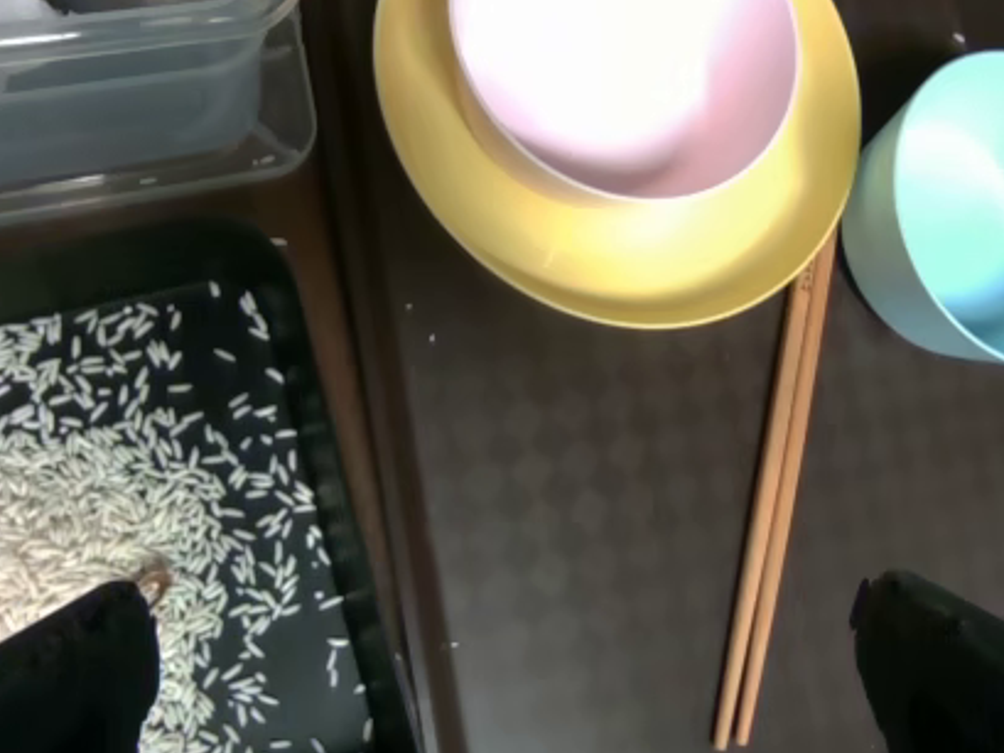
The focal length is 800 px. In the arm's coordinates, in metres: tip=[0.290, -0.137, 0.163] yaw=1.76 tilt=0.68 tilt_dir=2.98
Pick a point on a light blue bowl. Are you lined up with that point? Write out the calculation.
Light blue bowl: at (997, 217)
Spot straight below the gripper: (354, 532)
Gap right in the image ≈ 0.261 m
Gap up in the image ≈ 0.127 m
Image right, in the arm's axes = (cos(yaw), sin(yaw)) = (cos(1.76), sin(1.76)) = (-0.188, 0.982)
Image up, in the arm's axes = (-sin(yaw), cos(yaw)) = (-0.982, -0.188)
Move = gap right × image right + gap up × image up = 0.261 × (-0.188, 0.982) + 0.127 × (-0.982, -0.188) = (-0.174, 0.232) m
Goal = tip + move = (0.290, -0.137) + (-0.174, 0.232) = (0.116, 0.095) m
Length of the move = √((-0.174)² + 0.232²) = 0.290 m
Lined up (within 0.02 m)? 0.290 ≥ 0.02, so no
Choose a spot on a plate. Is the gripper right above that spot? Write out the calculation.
Plate: at (666, 263)
Spot straight below the gripper: (354, 532)
Gap right in the image ≈ 0.110 m
Gap up in the image ≈ 0.096 m
Image right, in the arm's axes = (cos(yaw), sin(yaw)) = (cos(1.76), sin(1.76)) = (-0.188, 0.982)
Image up, in the arm's axes = (-sin(yaw), cos(yaw)) = (-0.982, -0.188)
Move = gap right × image right + gap up × image up = 0.110 × (-0.188, 0.982) + 0.096 × (-0.982, -0.188) = (-0.115, 0.090) m
Goal = tip + move = (0.290, -0.137) + (-0.115, 0.090) = (0.175, -0.047) m
Length of the move = √((-0.115)² + 0.090²) = 0.146 m
Lined up (within 0.02 m)? 0.146 ≥ 0.02, so no
